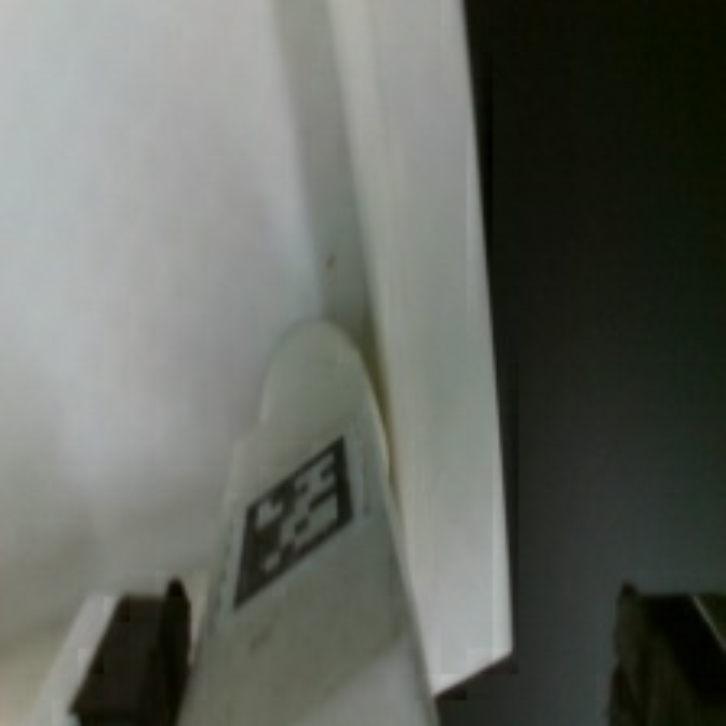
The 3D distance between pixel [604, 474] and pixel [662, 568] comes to 3.4 centimeters.
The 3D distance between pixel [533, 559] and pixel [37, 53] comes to 16.5 centimeters.
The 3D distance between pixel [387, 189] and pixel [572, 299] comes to 7.4 centimeters.
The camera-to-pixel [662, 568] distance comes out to 18.2 centimeters.
